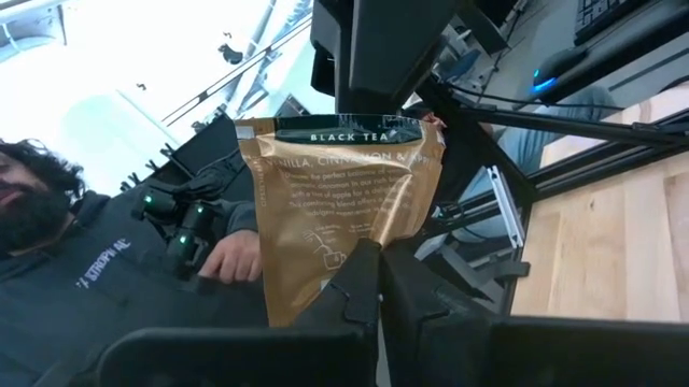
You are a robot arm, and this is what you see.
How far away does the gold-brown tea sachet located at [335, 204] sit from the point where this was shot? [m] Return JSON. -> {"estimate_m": 0.103}
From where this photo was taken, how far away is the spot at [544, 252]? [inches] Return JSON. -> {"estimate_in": 21.7}
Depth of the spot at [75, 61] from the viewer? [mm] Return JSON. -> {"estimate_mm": 2864}
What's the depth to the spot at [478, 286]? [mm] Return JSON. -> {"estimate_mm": 1337}
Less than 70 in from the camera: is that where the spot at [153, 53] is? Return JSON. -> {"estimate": false}
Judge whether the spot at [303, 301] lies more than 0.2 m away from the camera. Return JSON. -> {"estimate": false}
